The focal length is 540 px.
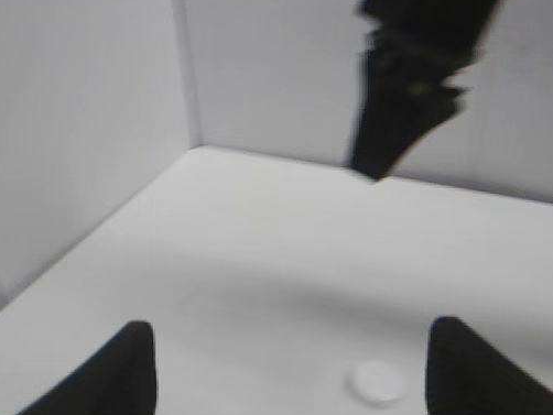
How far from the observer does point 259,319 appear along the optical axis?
49.3 cm

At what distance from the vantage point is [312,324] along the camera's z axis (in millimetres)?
488

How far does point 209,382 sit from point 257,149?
0.426m

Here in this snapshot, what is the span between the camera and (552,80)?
1.931ft

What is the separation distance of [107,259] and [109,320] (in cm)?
9.6

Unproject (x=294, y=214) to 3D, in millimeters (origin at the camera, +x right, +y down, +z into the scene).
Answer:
(22, 8, 643)

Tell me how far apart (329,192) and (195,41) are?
0.280 metres

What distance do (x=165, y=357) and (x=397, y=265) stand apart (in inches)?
9.68

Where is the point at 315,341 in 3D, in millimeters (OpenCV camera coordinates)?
(34, 116, 470)

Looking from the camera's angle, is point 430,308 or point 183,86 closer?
point 430,308

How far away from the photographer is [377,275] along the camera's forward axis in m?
0.543

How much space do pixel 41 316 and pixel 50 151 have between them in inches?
6.59

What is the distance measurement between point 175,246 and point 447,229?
0.303 m

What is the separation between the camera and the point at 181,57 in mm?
759

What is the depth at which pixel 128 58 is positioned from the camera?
0.654 m

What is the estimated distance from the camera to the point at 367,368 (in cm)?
43.9

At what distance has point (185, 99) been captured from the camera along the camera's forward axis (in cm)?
78.8

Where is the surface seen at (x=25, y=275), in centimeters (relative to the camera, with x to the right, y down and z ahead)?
(-25.3, 6.9, 55.3)

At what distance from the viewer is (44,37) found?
53.0 cm
